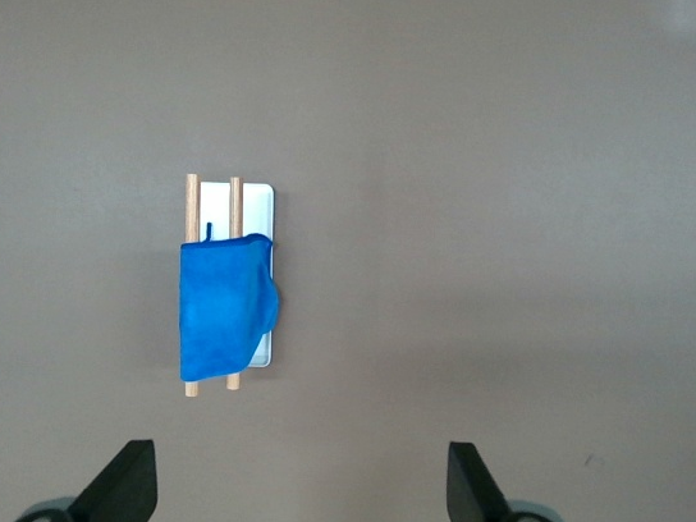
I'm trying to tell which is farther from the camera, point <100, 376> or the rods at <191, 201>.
It would be point <100, 376>.
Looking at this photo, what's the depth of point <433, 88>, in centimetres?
About 65.5 cm from the camera.
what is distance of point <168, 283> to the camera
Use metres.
Roughly 0.654 m from the viewpoint.
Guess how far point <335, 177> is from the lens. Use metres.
I'd say 0.655 m.
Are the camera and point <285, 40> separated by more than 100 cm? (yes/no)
No
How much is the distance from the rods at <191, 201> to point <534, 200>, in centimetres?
About 43.7 cm, straight-line.
